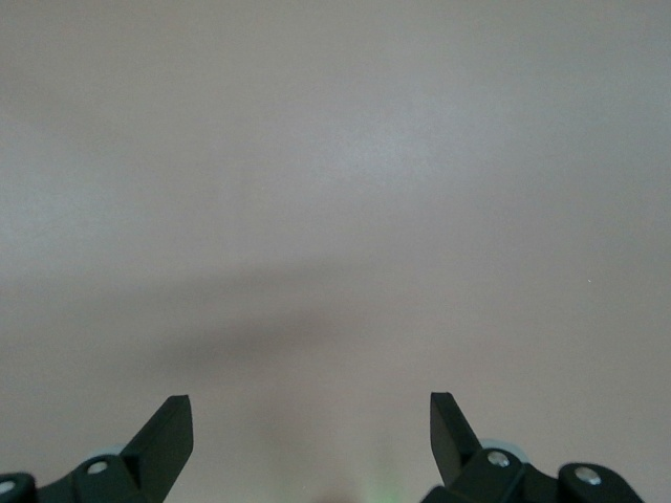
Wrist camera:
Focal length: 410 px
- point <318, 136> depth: 62.9 centimeters.
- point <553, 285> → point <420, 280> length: 21.6 centimeters.
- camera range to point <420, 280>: 65.8 centimeters.
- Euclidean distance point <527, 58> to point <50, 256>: 81.5 centimeters.
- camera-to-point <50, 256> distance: 65.5 centimeters.
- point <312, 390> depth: 68.5 centimeters.
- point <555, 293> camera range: 65.9 centimeters.
